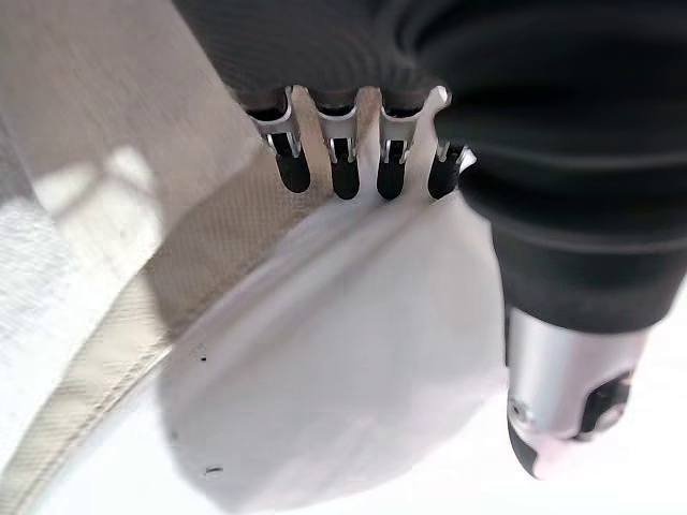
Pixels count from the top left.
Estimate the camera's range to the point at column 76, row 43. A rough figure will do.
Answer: 20 cm, roughly.
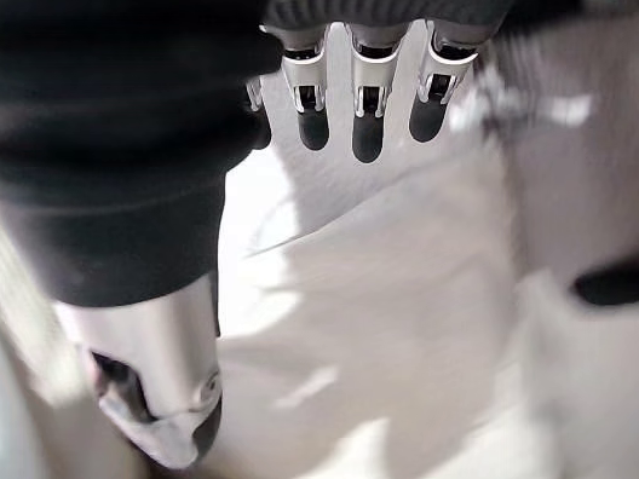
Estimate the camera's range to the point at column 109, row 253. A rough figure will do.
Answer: 6 cm, roughly.
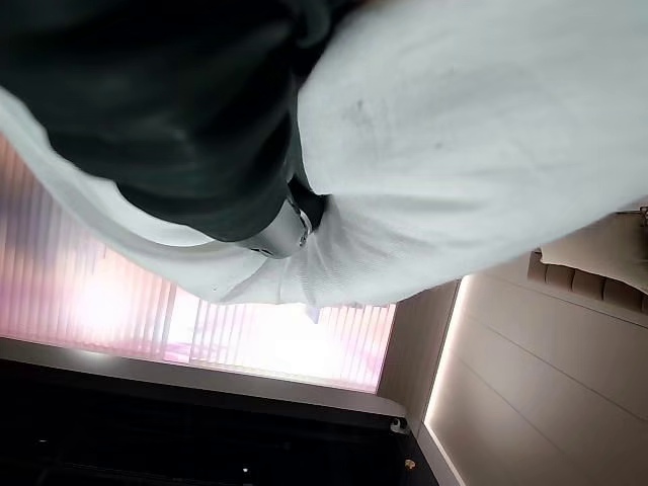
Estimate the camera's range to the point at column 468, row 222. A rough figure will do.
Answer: 10 cm, roughly.
